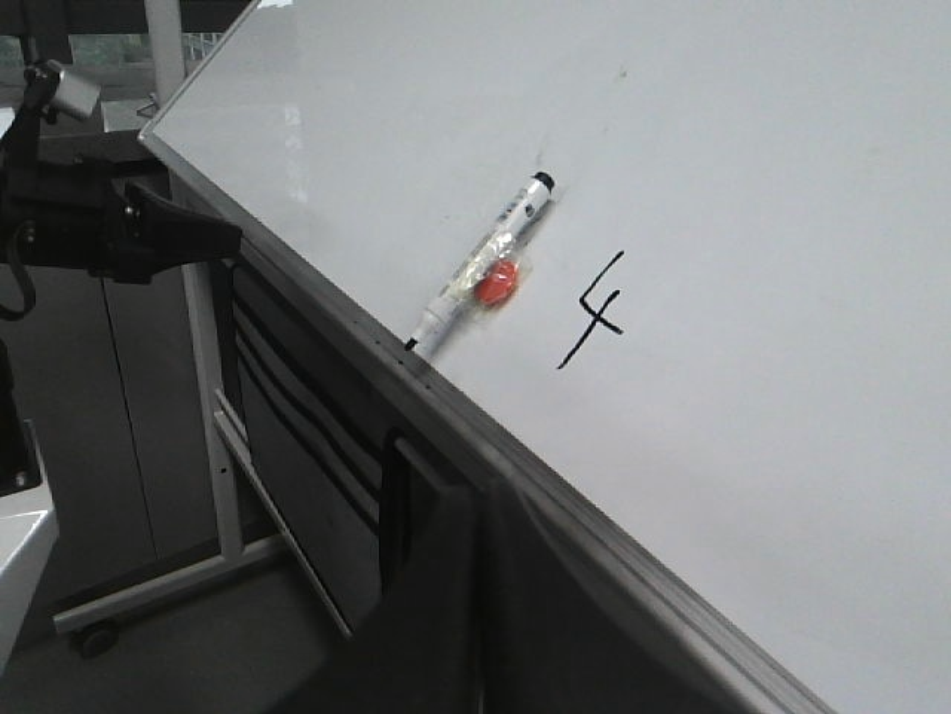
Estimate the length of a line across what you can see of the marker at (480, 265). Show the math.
Actual size: about 12.5 cm
Endpoints: (419, 344), (550, 178)
Size in the image = sqrt((550 - 419)^2 + (344 - 178)^2) = 211 px
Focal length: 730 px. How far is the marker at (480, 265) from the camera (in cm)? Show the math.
Distance from the camera = focal length * actual size / size in the image = 730 * 12.5 / 211 = 43.2 cm
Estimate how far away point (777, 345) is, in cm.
31.3
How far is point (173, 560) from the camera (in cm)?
130.5
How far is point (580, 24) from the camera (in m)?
0.504
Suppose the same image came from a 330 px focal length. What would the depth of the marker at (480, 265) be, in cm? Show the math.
Distance from the camera = focal length * actual size / size in the image = 330 * 12.5 / 211 = 19.5 cm
